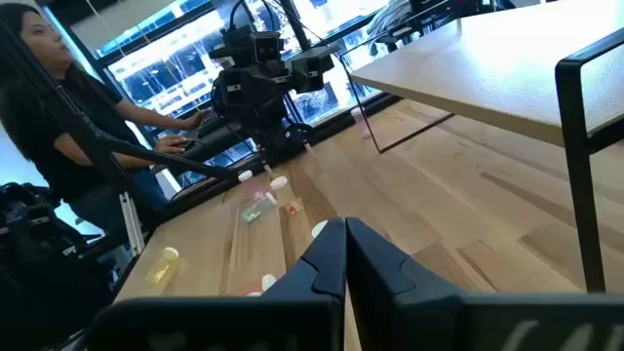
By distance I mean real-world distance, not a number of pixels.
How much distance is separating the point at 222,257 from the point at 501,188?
396 millimetres

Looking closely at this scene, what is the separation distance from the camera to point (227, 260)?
479mm

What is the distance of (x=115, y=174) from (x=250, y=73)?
410 mm

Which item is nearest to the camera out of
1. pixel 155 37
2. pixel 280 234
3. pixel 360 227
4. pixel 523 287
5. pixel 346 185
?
pixel 360 227

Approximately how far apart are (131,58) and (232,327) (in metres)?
3.82

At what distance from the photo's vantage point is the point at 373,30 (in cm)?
266.9

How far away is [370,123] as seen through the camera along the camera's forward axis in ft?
2.34

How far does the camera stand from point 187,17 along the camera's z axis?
3.09m

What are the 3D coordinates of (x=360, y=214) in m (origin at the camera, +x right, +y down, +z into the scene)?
(0.056, 0.052, 0.429)

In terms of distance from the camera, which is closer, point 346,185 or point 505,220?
point 505,220

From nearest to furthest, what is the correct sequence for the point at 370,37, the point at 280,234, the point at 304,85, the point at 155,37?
1. the point at 280,234
2. the point at 304,85
3. the point at 370,37
4. the point at 155,37

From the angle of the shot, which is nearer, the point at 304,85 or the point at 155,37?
the point at 304,85

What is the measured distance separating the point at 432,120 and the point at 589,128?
0.46 m

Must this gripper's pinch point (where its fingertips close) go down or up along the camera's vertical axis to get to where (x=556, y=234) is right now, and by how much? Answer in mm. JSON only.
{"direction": "down", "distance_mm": 33}

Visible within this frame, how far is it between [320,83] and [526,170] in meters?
0.36

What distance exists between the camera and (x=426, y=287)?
2.41 inches

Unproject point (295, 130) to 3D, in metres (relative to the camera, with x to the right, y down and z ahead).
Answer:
(-0.055, -0.109, 0.762)

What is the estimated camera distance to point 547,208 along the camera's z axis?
0.978ft

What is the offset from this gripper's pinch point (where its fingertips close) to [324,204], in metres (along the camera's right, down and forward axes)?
(-0.002, 0.026, 0.387)

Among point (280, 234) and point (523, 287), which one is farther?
point (280, 234)

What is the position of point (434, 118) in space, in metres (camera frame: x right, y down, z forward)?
(0.213, -0.105, 0.582)

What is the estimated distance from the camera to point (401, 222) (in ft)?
1.23

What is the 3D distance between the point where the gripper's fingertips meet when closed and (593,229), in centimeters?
13.7

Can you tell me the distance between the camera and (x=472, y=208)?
0.34 meters

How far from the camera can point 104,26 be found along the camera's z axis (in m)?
3.07

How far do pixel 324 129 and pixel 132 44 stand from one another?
323.8 centimetres

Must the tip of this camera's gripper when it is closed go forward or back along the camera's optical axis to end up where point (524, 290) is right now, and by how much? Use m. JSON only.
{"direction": "forward", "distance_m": 0.133}
